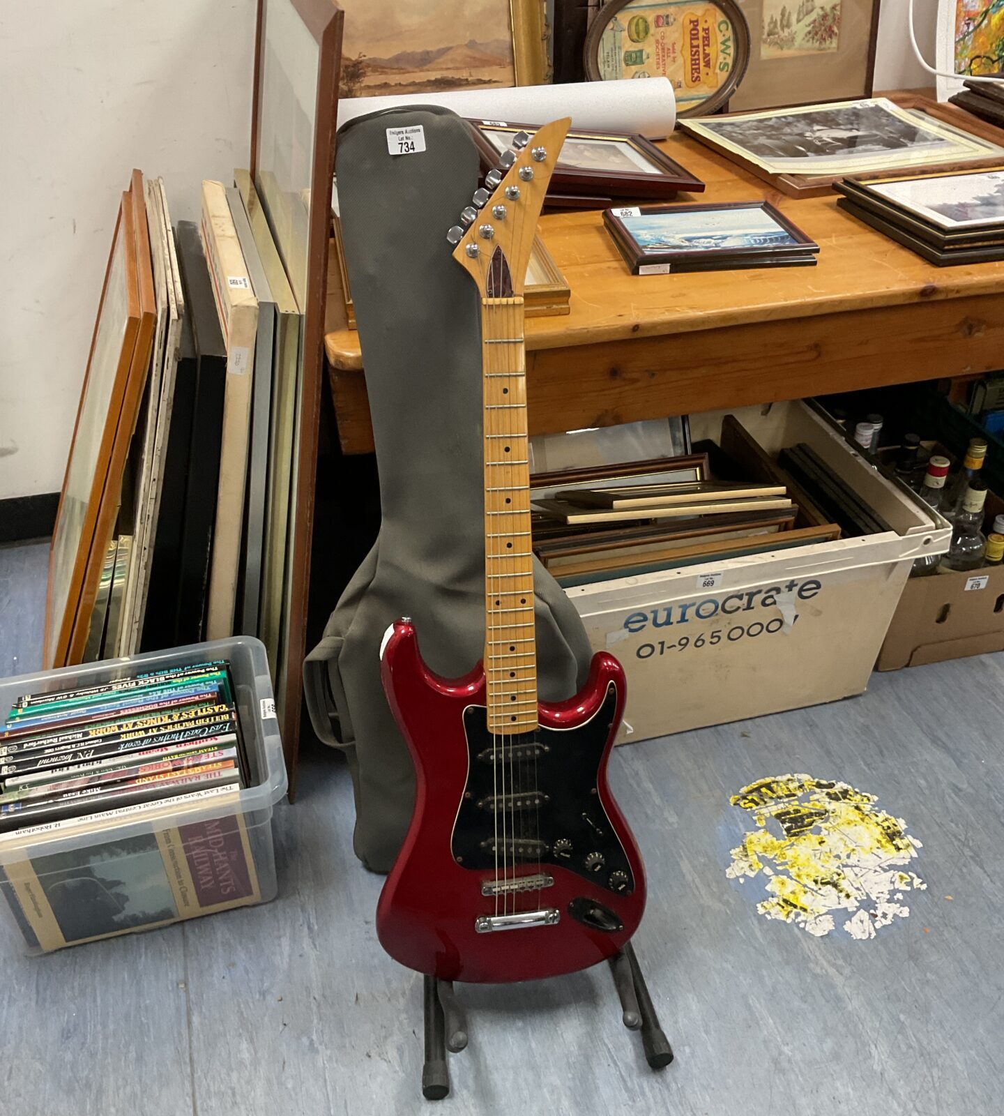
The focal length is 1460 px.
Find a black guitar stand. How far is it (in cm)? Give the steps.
Location: (455, 1022)
Edge pixels: (427, 1038), (654, 1004)
Apparent span = √((654 - 427)² + (1038 - 1004)²) = 230 px
True span ≈ 28.5 cm
Distance from the camera = focal length · true span / apparent span = 1460 · 28.5 / 230 = 180.9 cm
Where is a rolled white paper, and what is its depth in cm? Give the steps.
Location: (549, 104)
Edge pixels: (338, 104), (673, 107)
Apparent span = √((673 - 338)² + (107 - 104)²) = 335 px
True span ≈ 49.9 cm
Distance from the camera = focal length · true span / apparent span = 1460 · 49.9 / 335 = 217.5 cm
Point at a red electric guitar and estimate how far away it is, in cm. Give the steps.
Location: (491, 729)
Edge pixels: (511, 976), (518, 139)
Apparent span = √((518 - 511)² + (976 - 139)²) = 837 px
True span ≈ 98.6 cm
Distance from the camera = focal length · true span / apparent span = 1460 · 98.6 / 837 = 172.0 cm
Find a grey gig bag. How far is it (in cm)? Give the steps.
Location: (416, 463)
Edge pixels: (388, 870), (416, 111)
Apparent span = √((416 - 388)² + (870 - 111)²) = 760 px
True span ≈ 91.9 cm
Distance from the camera = focal length · true span / apparent span = 1460 · 91.9 / 760 = 176.5 cm
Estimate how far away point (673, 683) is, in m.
2.157
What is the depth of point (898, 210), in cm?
199.8
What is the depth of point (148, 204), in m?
2.129
